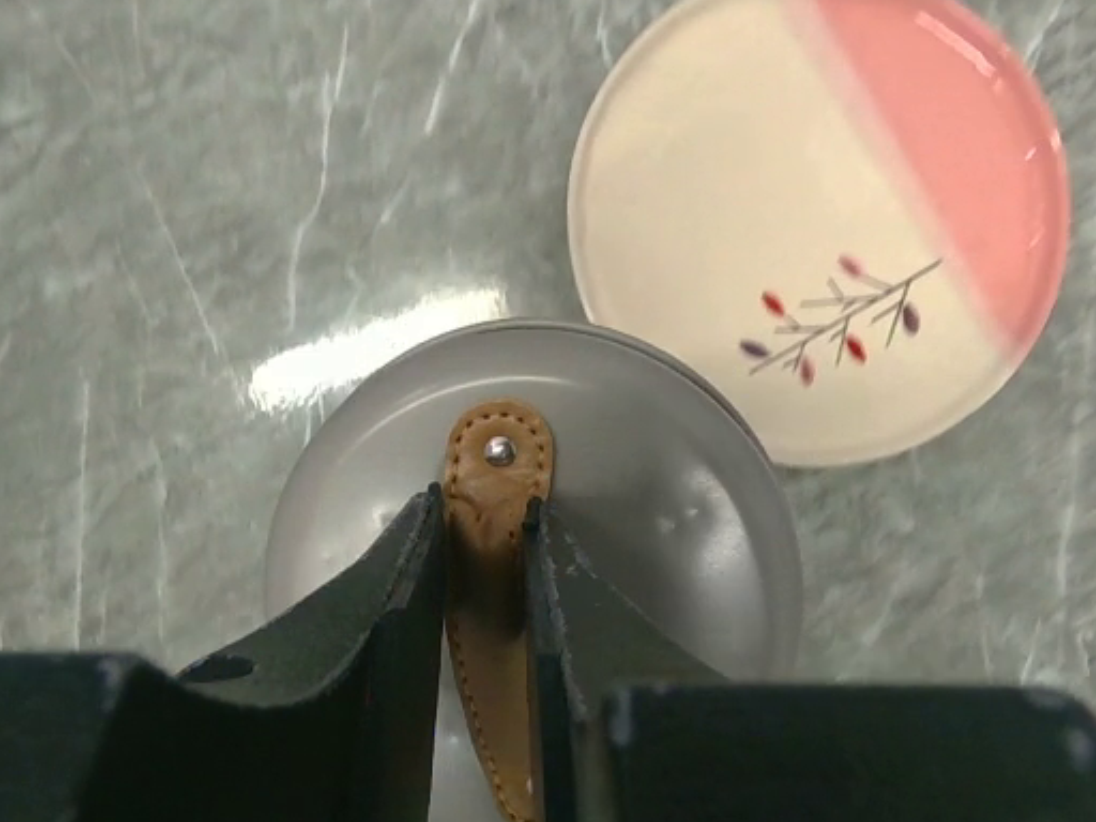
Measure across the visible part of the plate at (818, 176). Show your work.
Real span ~ 20.9 cm
Edge pixels: (628, 49), (1027, 352)
Apparent span = sqrt((1027 - 628)**2 + (352 - 49)**2) = 501 px
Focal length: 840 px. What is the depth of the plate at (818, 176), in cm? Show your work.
Distance = focal length * real span / apparent span = 840 * 20.9 / 501 = 35.0 cm
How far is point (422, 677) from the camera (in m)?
0.10
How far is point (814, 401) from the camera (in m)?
0.35
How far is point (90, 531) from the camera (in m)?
0.37
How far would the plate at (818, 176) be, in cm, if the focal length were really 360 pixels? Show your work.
Distance = focal length * real span / apparent span = 360 * 20.9 / 501 = 15.0 cm
